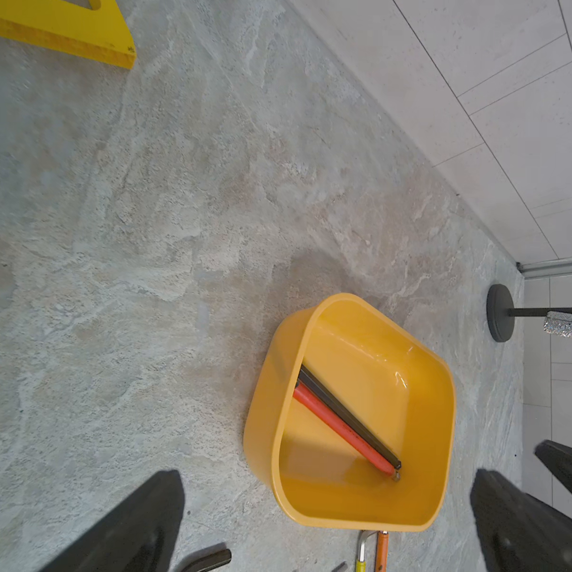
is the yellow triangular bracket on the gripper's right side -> no
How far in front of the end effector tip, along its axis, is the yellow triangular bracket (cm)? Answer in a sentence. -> Along the gripper's pointing direction, the yellow triangular bracket lies ahead of the fingertips by 16.7 centimeters.
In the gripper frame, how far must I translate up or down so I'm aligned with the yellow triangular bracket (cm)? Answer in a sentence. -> The vertical component of the yellow triangular bracket's offset from the gripper axis, in the wrist image, is 13.8 centimeters up.
